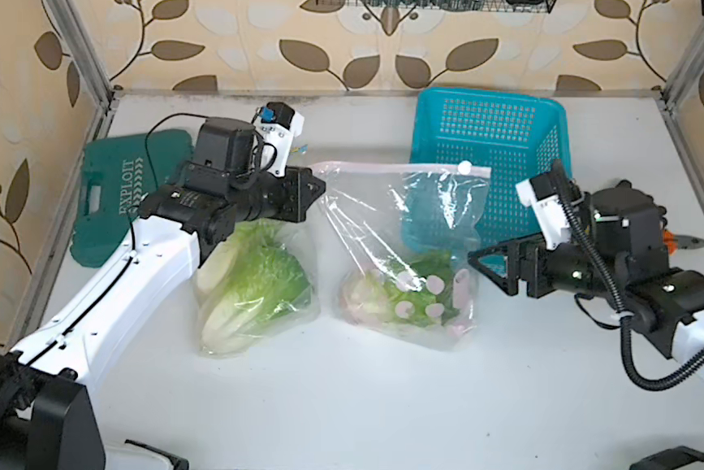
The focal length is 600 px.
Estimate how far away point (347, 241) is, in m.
0.820
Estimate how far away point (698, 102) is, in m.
1.194
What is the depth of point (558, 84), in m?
1.254
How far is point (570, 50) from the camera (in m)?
1.177
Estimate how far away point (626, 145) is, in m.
1.145
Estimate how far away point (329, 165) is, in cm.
82.6
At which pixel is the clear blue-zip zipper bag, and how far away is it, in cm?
(275, 302), 85.0 cm
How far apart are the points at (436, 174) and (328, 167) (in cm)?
15.7
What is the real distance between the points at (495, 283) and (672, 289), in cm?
19.9
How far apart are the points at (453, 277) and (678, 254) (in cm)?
45.8
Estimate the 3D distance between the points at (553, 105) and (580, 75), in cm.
20.9
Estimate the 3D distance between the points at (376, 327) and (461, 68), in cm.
58.5
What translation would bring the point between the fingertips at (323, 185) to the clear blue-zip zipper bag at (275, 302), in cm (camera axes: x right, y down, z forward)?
-6.9, 16.8, 2.2
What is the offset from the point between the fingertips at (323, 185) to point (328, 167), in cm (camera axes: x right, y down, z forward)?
0.7, -2.5, 0.1
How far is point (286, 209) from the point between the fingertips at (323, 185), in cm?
10.4
